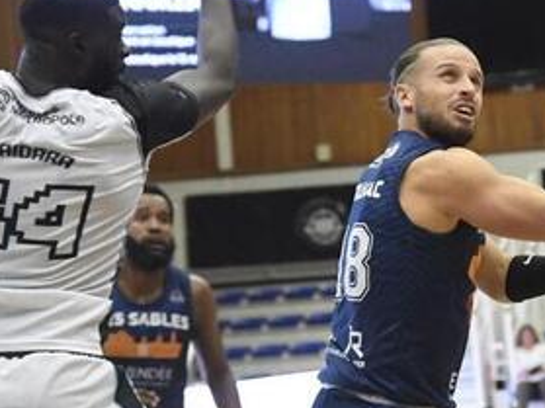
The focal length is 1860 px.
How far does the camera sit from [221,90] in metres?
4.05

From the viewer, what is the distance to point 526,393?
67.4 feet

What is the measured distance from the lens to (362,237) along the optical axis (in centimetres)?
477

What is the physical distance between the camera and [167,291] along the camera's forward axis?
21.8 feet

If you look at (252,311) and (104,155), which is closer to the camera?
(104,155)

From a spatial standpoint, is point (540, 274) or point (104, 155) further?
point (540, 274)

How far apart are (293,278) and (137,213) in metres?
19.5

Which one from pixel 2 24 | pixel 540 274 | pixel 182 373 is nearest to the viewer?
pixel 540 274

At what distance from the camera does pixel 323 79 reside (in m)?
17.1

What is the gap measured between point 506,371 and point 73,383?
17754mm

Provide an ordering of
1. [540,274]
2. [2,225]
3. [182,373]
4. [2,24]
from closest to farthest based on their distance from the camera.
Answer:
[2,225] < [540,274] < [182,373] < [2,24]

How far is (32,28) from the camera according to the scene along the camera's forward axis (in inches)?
150

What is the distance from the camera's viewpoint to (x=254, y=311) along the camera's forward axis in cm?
2577

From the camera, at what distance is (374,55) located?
681 inches

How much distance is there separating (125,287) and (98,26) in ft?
9.53

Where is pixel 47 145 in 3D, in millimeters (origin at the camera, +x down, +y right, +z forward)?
(-117, -450, 3745)

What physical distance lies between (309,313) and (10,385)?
2177 centimetres

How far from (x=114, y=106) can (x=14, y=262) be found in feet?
1.27

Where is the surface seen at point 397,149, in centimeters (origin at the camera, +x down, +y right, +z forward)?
(-14, 32, 480)

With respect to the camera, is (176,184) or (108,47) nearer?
(108,47)

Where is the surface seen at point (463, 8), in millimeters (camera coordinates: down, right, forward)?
(-2598, 2545, 24674)

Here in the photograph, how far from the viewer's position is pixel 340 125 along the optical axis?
26.9 meters

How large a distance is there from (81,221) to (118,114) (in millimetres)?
237
